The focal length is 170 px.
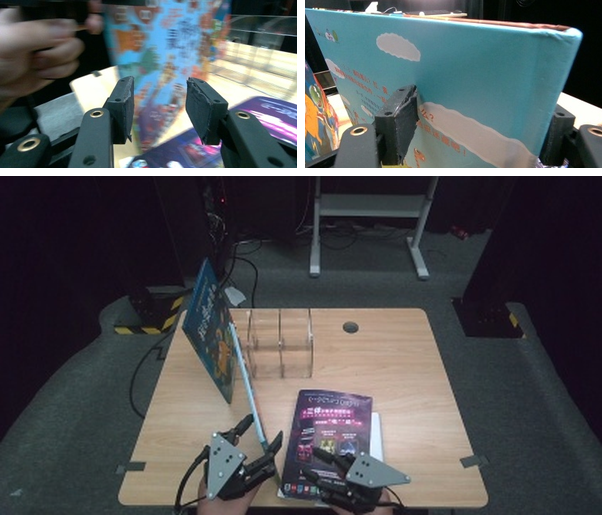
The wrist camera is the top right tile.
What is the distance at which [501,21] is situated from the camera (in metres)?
1.54

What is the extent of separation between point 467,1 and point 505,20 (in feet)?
3.62

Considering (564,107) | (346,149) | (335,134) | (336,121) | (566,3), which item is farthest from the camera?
(566,3)

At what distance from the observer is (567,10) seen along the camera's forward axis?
1240 mm

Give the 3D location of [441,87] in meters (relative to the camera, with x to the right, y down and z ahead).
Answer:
(-0.006, 0.002, 0.080)

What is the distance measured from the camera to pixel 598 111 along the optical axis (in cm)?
44.1

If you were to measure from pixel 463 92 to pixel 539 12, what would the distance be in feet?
5.24

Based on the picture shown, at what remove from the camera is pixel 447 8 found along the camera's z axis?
2.26 metres

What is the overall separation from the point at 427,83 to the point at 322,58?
207.2 centimetres

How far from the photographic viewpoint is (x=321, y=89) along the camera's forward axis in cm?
36.6

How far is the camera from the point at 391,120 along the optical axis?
6.9 centimetres

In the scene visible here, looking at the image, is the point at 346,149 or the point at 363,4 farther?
the point at 363,4

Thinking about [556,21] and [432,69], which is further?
[556,21]

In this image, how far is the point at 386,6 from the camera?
5.864 feet

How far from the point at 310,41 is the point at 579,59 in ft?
7.51

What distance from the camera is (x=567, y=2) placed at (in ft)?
4.04

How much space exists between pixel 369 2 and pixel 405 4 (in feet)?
1.39

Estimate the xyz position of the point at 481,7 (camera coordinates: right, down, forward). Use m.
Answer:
(0.411, -1.139, 2.585)

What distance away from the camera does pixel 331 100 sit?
493 millimetres

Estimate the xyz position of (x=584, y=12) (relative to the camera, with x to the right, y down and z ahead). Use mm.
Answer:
(865, -467, 1160)

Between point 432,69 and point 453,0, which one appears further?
point 453,0

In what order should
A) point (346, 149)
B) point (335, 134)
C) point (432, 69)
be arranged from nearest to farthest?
point (346, 149) → point (432, 69) → point (335, 134)

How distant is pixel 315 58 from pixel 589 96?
2403mm
